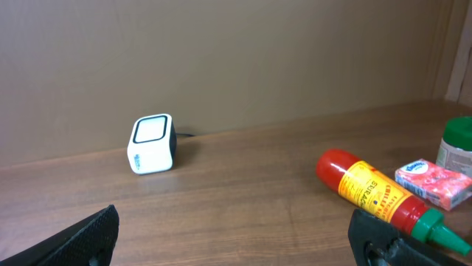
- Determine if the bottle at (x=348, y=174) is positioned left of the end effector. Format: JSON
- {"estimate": false}
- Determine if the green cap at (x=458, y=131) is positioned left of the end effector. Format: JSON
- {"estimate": false}
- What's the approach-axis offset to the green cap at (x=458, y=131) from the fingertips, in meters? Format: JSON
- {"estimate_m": 0.224}
